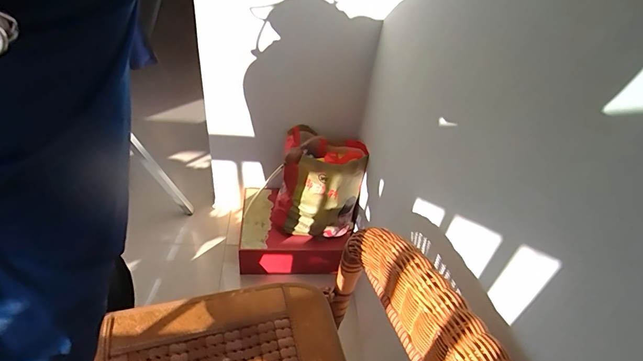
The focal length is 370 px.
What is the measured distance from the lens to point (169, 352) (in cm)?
59.7

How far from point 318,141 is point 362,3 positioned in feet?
1.395

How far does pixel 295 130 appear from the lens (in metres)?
1.169

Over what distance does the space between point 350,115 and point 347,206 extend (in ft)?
0.901

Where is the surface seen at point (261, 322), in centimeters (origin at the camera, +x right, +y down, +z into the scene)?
(-10.5, 24.8, 65.0)

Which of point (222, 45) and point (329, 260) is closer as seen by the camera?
point (222, 45)

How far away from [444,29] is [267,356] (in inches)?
26.13

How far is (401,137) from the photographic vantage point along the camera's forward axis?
0.972 metres

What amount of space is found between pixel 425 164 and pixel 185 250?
85.8cm

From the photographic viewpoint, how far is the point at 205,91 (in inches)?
43.22

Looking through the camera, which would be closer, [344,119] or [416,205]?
[416,205]

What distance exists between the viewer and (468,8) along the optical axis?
0.601 m

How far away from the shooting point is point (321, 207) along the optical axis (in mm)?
1077

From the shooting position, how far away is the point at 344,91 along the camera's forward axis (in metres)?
1.096

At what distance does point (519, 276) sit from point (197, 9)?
0.925 m

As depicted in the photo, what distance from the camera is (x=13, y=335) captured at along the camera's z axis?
21.4 centimetres

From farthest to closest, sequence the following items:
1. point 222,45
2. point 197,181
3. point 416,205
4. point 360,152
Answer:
1. point 197,181
2. point 360,152
3. point 222,45
4. point 416,205

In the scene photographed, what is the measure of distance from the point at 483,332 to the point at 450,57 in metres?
0.525

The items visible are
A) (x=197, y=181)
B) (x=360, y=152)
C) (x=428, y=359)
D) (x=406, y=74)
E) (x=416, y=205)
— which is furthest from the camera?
(x=197, y=181)

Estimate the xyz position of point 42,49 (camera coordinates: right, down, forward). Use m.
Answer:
(-0.146, -0.068, 0.195)

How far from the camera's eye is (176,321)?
24.76 inches

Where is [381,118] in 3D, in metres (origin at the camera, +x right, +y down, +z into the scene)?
(0.169, -0.173, 1.042)

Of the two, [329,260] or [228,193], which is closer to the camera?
[329,260]
